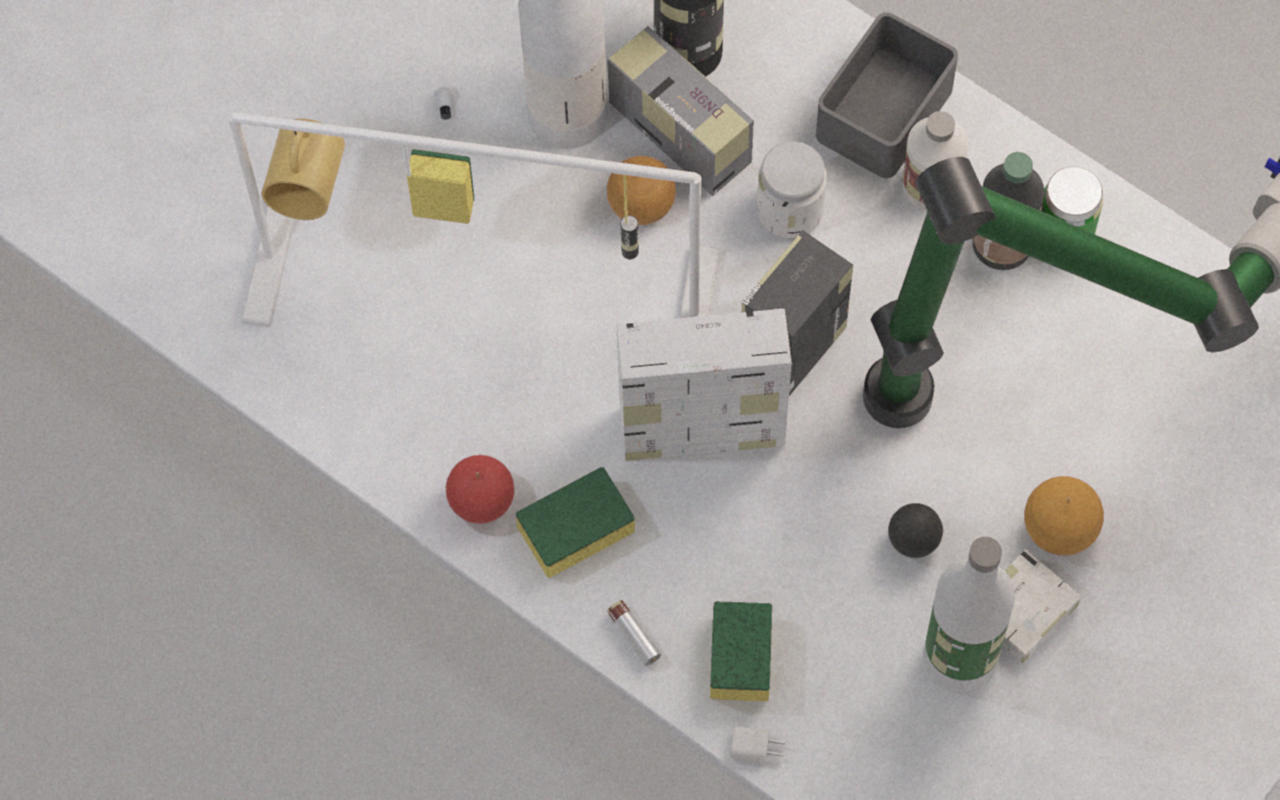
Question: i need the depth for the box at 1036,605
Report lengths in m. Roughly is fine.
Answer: Its depth is about 3.2 metres.

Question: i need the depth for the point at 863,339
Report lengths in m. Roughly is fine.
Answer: Its depth is about 3.4 metres.

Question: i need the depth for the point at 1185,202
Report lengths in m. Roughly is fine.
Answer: Its depth is about 4.4 metres.

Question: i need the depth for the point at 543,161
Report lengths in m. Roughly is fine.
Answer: Its depth is about 3.1 metres.

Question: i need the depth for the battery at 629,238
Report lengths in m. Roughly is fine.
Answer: Its depth is about 3.2 metres.

